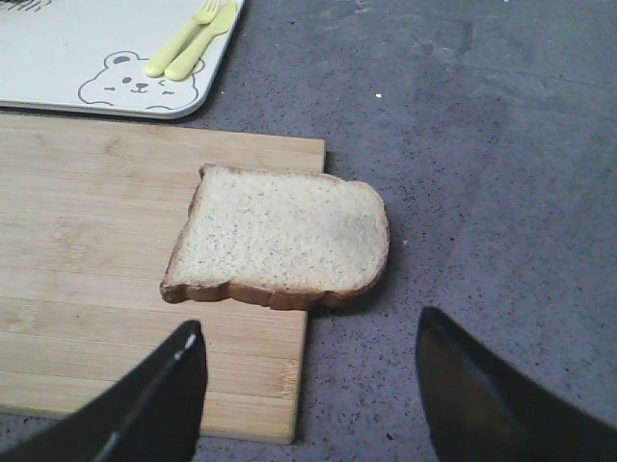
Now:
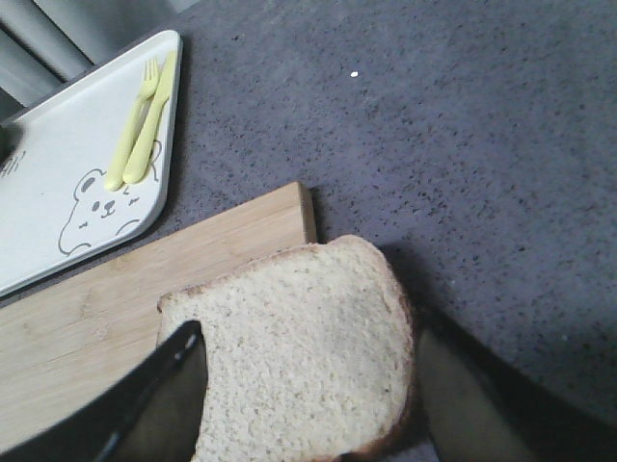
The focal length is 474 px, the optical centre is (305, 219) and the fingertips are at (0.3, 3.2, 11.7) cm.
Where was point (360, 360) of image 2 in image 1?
[351, 249]
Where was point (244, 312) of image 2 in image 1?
[274, 197]
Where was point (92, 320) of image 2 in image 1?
[117, 158]
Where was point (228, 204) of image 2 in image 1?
[254, 132]
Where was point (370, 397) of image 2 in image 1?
[352, 269]
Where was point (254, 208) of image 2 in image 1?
[285, 142]
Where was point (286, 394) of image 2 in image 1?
[296, 251]
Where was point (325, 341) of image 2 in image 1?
[330, 232]
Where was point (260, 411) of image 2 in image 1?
[274, 254]
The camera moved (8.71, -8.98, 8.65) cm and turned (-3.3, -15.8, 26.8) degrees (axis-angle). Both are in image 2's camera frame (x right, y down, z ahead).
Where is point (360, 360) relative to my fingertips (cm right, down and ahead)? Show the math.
Same point in image 1: (351, 249)
Lens distortion: small
With the camera's turn undone = (351, 249) rotated by (3.3, 15.8, -26.8) degrees = (488, 166)
Parallax in y = 166 − 360 = -194 px
Pixels from centre = 166 − 219 = -53 px
Depth = (focal length × move down − pixels from centre × move ahead) / parallax = (474 × (-8.98) − (-53) × 8.65) / (-194) = (-4256.52 − (-458.45)) / (-194) = -3798.07 / (-194) = 19.6 cm
Right of the camera = (x − centre x) × depth / focal length = (360 − 305) × 19.6 / 474 = 2.3 cm
Down from the camera = (y − centre y) × depth / focal length = (360 − 219) × 19.6 / 474 = 5.8 cm
Offset = (right, down, depth) − fingertips = (2.3, 5.8, 19.6) − (0.3, 3.2, 11.7) = (2.0, 2.6, 7.9) cm
Between the fingers? no
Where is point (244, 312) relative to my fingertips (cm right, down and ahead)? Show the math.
Same point in image 1: (274, 197)
Lens distortion: small
With the camera's turn undone = (274, 197) rotated by (3.3, 15.8, -26.8) degrees = (388, 156)
Parallax in y = 156 − 312 = -156 px
Pixels from centre = 156 − 219 = -63 px
Depth = (focal length × move down − pixels from centre × move ahead) / parallax = (474 × (-8.98) − (-63) × 8.65) / (-156) = (-4256.52 − (-544.95)) / (-156) = -3711.57 / (-156) = 23.8 cm
Right of the camera = (x − centre x) × depth / focal length = (244 − 305) × 23.8 / 474 = -3.1 cm
Down from the camera = (y − centre y) × depth / focal length = (312 − 219) × 23.8 / 474 = 4.7 cm
Offset = (right, down, depth) − fingertips = (-3.1, 4.7, 23.8) − (0.3, 3.2, 11.7) = (-3.4, 1.5, 12.1) cm
Between the fingers? no
